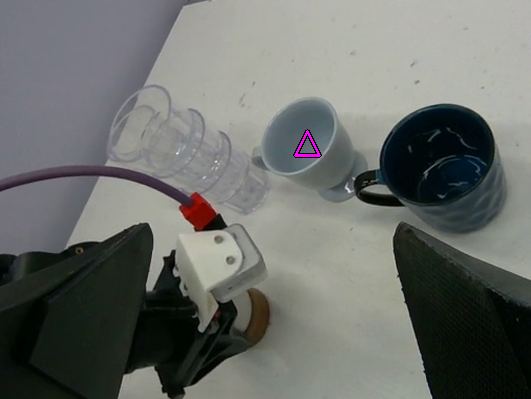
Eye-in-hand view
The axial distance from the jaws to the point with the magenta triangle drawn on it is twenty-three centimetres.
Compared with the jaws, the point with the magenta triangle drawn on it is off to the right.
